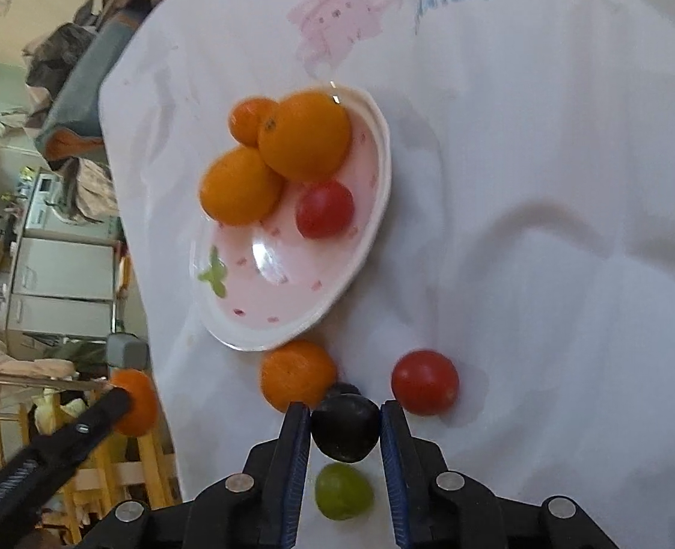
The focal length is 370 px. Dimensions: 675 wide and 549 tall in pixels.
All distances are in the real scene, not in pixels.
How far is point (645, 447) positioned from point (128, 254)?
2.685 meters

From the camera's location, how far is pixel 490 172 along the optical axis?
157mm

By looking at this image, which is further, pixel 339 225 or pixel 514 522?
pixel 339 225

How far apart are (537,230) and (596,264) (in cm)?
3.0

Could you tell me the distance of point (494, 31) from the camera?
0.164 m

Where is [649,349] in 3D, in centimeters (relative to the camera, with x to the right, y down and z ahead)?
(11.6, 2.4, 9.9)

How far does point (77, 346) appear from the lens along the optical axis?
1854 millimetres

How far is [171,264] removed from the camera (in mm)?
336

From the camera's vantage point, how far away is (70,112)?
16.09 inches

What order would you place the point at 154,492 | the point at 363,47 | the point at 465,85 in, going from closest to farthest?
the point at 465,85, the point at 363,47, the point at 154,492

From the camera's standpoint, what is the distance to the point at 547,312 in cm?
13.3

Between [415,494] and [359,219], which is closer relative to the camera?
[415,494]

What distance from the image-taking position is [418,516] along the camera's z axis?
0.207ft

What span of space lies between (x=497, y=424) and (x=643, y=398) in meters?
0.064

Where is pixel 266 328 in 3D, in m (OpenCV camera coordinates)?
(-0.045, 0.034, 0.231)

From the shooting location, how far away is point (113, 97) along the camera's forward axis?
1.452 ft

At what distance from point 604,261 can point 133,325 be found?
230.2 cm
